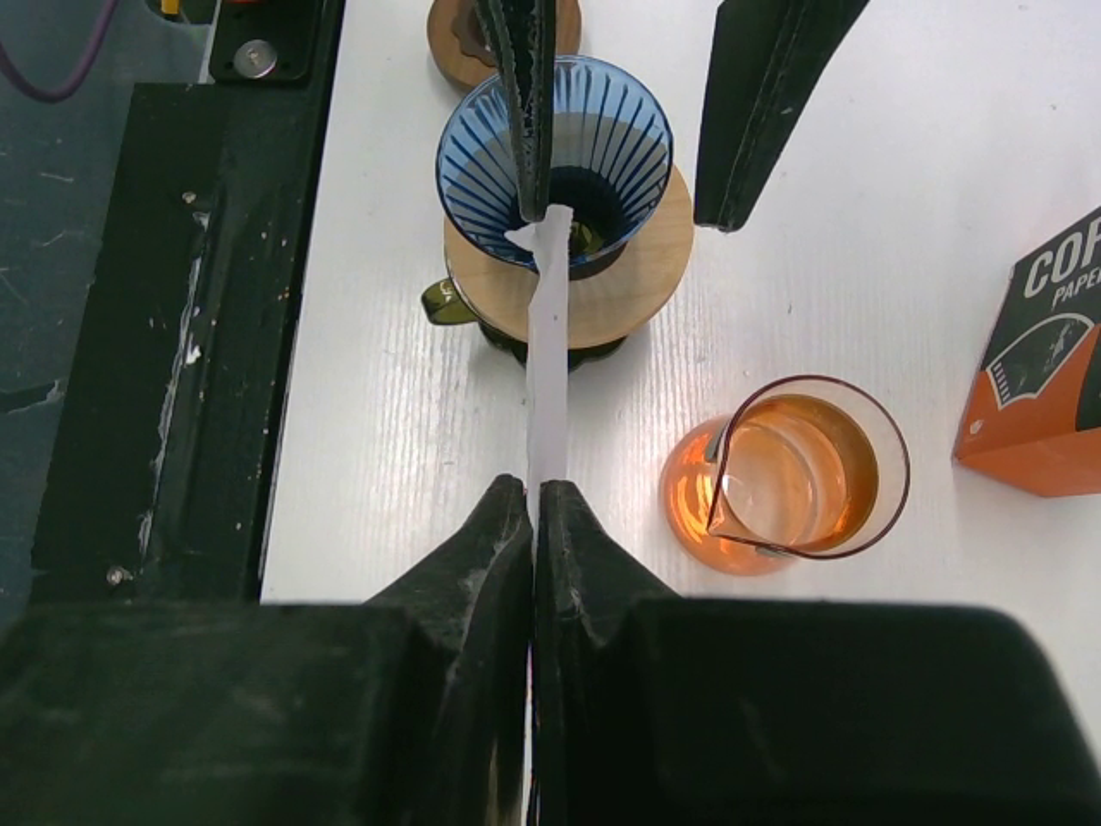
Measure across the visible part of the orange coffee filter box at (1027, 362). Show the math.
Actual span ≈ 13.6 cm
Edge pixels: (1027, 257), (1027, 489)
Span in pixels = 489 − 257 = 232 px
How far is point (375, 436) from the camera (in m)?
0.401
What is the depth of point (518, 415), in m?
0.399
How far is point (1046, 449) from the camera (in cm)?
31.6
